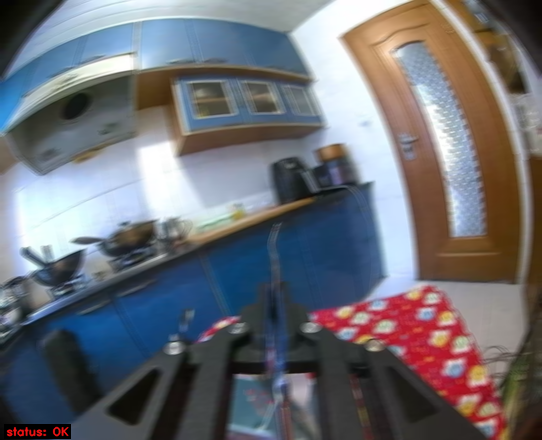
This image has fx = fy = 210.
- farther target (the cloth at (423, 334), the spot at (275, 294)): The cloth at (423, 334).
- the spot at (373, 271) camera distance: 140cm.
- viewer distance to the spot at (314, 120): 139cm.
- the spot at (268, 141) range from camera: 151cm.
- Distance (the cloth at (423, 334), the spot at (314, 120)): 155cm.
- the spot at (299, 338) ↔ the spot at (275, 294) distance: 4cm.
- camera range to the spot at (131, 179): 99cm.
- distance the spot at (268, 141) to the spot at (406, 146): 102cm.
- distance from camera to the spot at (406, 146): 102cm.
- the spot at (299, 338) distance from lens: 8cm.
